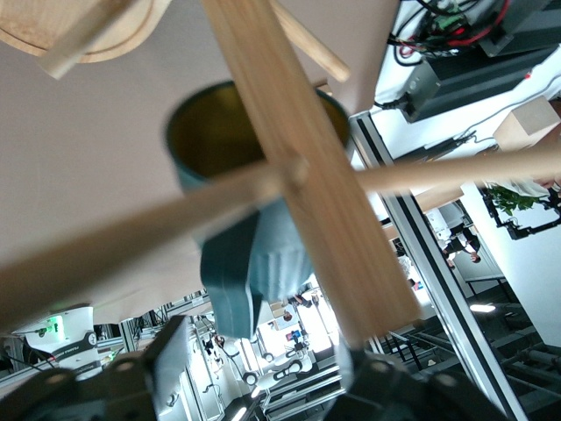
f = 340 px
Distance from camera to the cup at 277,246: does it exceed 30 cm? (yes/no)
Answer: No
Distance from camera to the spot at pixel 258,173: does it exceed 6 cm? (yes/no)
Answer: Yes
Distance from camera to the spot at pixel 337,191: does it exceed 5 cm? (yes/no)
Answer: Yes
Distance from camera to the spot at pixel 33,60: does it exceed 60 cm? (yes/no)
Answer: No
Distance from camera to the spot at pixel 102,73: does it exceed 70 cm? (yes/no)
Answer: No
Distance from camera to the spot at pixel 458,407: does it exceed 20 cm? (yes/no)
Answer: No
